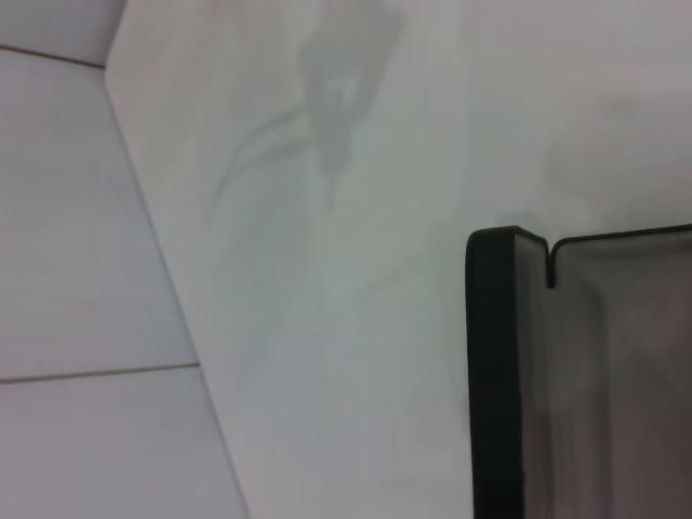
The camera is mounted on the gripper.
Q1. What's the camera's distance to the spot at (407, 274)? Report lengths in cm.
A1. Depth: 33.7 centimeters.

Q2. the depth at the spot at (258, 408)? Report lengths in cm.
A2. Roughly 43.9 centimeters from the viewpoint.

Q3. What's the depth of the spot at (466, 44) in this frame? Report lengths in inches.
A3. About 12.2 inches.

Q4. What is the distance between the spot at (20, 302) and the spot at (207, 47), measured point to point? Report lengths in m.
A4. approx 0.235 meters

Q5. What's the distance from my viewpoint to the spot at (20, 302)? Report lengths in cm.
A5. The depth is 46.7 centimeters.

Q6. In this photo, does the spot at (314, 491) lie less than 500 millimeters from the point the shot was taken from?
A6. yes

